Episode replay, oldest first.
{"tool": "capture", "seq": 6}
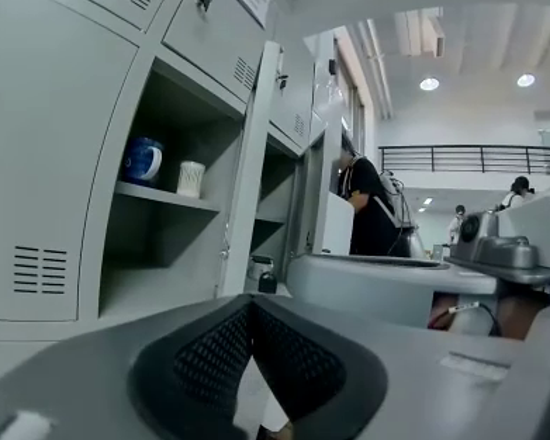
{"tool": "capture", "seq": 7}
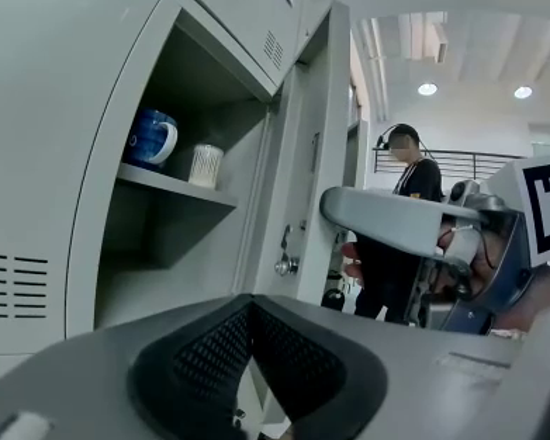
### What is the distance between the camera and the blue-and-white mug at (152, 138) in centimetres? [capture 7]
Its depth is about 26.0 centimetres.

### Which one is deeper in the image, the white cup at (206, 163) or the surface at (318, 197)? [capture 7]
The white cup at (206, 163), by depth.

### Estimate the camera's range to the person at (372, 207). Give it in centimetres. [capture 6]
Looks like 122.6 centimetres.

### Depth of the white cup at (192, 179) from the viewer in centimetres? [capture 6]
It's roughly 43.6 centimetres from the lens.

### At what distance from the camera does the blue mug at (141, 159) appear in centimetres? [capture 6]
Estimated at 33.5 centimetres.

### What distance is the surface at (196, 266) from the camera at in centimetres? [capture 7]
Estimated at 48.1 centimetres.

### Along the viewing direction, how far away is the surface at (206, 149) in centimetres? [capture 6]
About 53.8 centimetres from the camera.

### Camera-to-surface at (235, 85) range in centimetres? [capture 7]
It's 35.2 centimetres away.

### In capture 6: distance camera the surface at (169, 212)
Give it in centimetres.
61.3 centimetres.

